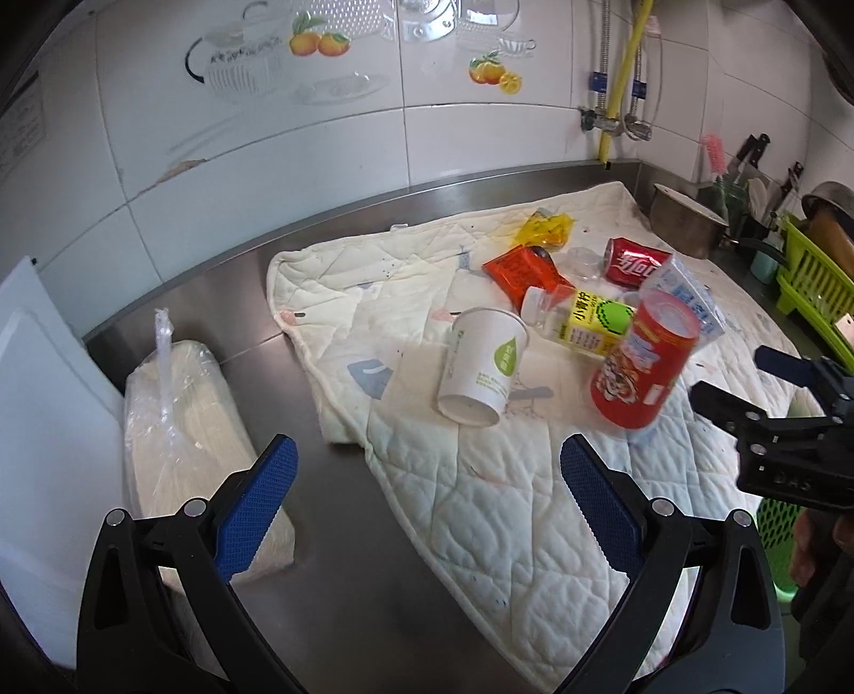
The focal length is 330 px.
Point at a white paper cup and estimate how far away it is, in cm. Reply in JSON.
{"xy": [481, 369], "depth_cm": 24.7}
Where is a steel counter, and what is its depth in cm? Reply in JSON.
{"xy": [331, 604], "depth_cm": 17.5}
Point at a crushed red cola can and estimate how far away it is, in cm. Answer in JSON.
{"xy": [635, 265], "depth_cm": 37.0}
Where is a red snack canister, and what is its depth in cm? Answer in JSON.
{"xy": [643, 363], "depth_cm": 21.1}
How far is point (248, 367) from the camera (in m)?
0.344
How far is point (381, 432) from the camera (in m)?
0.270
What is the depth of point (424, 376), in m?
0.313
